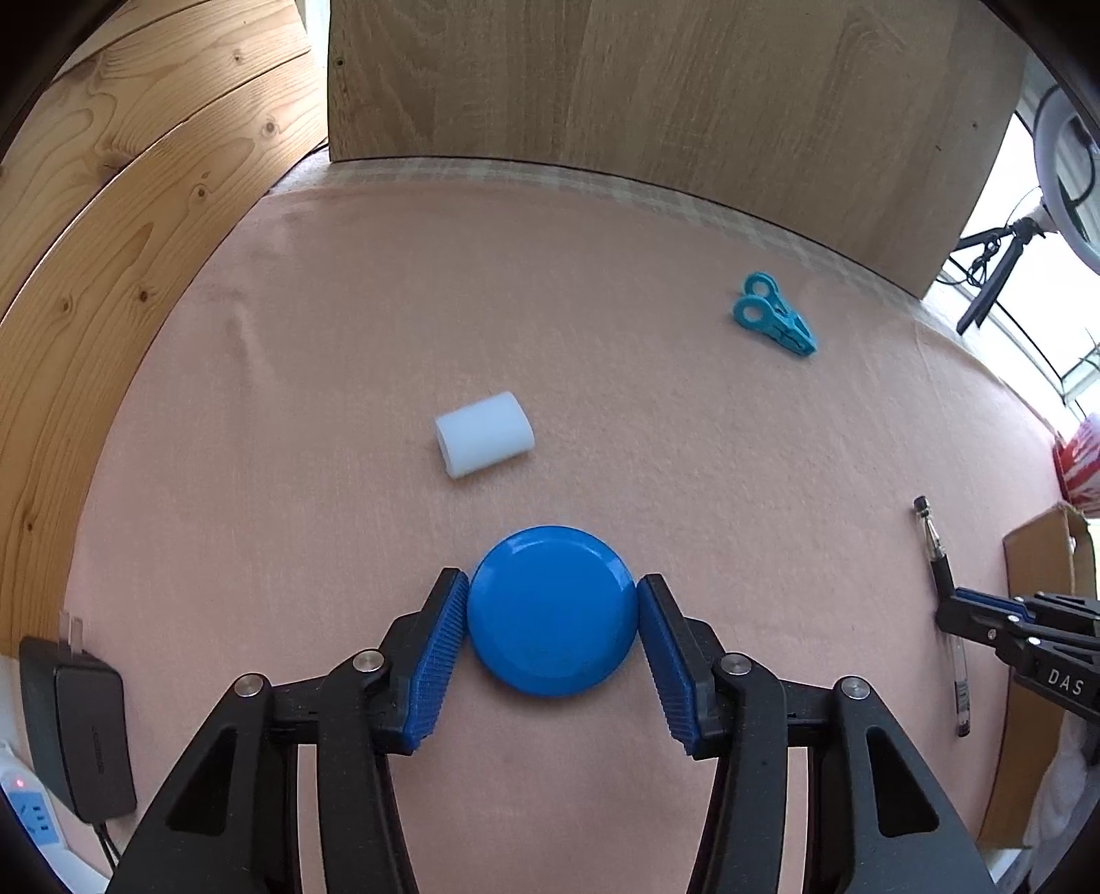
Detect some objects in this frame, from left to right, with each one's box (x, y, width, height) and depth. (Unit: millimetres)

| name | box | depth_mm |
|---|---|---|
| white plastic cylinder | [435, 392, 99, 87] | 134 |
| teal plastic clip | [732, 272, 85, 85] | 180 |

